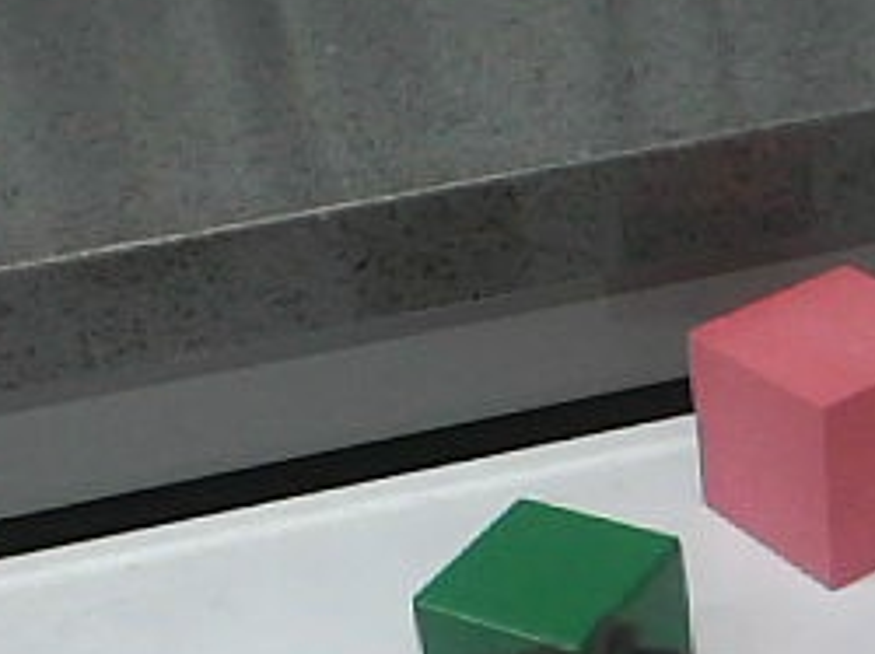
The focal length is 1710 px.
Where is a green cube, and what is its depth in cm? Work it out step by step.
Pixel: (554, 613)
Opposite edges: (415, 623), (680, 558)
Apparent span = sqrt((680 - 415)^2 + (623 - 558)^2) = 273 px
Real span ≈ 6.5 cm
Depth = focal length * real span / apparent span = 1710 * 6.5 / 273 = 40.7 cm
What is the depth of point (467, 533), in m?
0.517
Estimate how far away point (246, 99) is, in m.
0.606
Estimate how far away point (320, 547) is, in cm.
52.2
